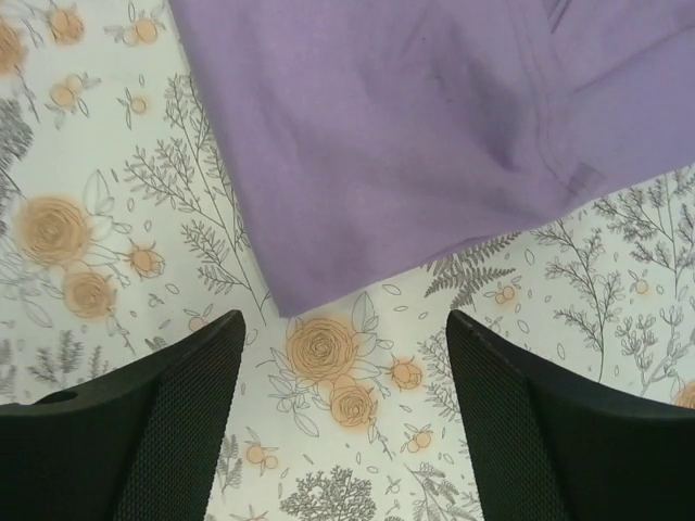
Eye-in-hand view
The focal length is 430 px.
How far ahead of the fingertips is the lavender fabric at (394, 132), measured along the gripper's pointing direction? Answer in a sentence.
The approach depth from the fingertips to the lavender fabric at (394, 132) is about 0.147 meters.
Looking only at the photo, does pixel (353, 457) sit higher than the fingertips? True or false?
False.
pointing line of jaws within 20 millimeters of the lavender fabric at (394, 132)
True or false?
false
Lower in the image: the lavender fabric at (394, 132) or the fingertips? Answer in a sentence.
The fingertips are lower in the image.
